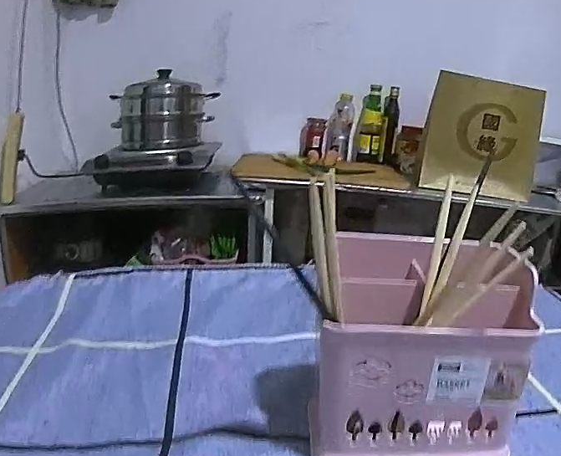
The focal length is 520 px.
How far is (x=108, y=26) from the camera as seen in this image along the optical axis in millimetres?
1598

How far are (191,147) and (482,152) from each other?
0.766m

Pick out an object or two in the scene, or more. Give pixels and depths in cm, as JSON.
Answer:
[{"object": "pink utensil holder", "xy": [425, 397], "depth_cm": 30.4}, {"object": "blue checked tablecloth", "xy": [66, 447], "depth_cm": 33.5}, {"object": "steamer pot", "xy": [164, 108], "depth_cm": 134.7}, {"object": "gold box", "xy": [484, 141], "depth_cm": 122.1}]

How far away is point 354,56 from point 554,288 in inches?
40.78

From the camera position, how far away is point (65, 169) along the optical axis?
164.2 centimetres

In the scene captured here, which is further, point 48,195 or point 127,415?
point 48,195

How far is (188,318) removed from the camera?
1.781 feet

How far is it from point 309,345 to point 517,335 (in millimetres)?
236

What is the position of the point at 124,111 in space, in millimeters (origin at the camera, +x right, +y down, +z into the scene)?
(-438, -336, 1365)

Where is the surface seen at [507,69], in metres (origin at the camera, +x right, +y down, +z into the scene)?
(0.730, -0.582, 1.598)

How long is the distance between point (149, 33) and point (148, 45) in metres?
0.044

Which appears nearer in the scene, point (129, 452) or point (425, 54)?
point (129, 452)

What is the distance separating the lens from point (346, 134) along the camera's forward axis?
1640 millimetres

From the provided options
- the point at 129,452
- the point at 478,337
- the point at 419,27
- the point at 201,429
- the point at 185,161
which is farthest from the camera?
the point at 419,27

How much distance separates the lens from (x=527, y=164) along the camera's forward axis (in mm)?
1231

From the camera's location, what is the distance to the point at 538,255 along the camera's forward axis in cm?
157.4

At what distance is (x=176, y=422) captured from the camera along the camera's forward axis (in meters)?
0.367

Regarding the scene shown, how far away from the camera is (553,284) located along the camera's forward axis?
5.199 ft
